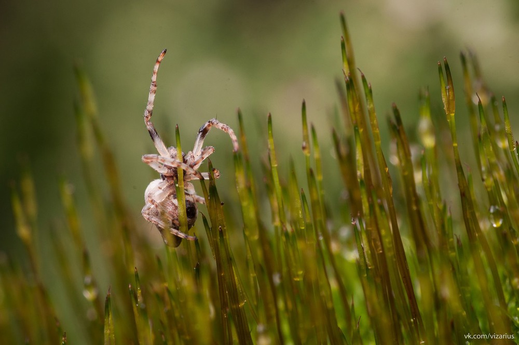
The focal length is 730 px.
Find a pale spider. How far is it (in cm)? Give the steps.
Pixel: (168, 172)
Edge pixels: (165, 51), (173, 246)
Size in pixels = √((173 - 165)² + (246 - 51)²) = 195 px
Actual size ≈ 1.2 cm
Distance from the camera = focal length × actual size / size in pixels = 730 × 1.2 / 195 = 4.5 cm
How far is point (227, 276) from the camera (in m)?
0.038
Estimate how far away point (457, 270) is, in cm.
3.9
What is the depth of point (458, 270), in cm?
3.9
